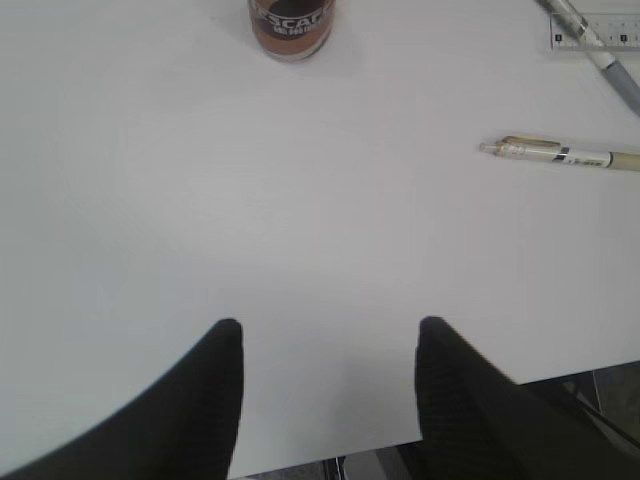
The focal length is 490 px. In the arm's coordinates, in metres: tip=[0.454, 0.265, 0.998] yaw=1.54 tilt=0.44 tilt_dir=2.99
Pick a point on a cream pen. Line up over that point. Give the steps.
Cream pen: pixel (560, 155)
Spot straight below the gripper: (306, 291)
Offset right in the picture ≈ 0.184 m
Offset up in the picture ≈ 0.101 m
Picture right, in the arm's axes = (cos(yaw), sin(yaw)) = (cos(1.54), sin(1.54)) = (0.031, 1.000)
Picture up, in the arm's axes = (-sin(yaw), cos(yaw)) = (-1.000, 0.031)
Move = offset right × picture right + offset up × picture up = 0.184 × (0.031, 1.000) + 0.101 × (-1.000, 0.031) = (-0.095, 0.187) m
New position = tip + move = (0.454, 0.265) + (-0.095, 0.187) = (0.359, 0.452) m
Length of the move = √((-0.095)² + 0.187²) = 0.210 m
Already lined up (within 0.02 m)? 0.210 ≥ 0.02, so no
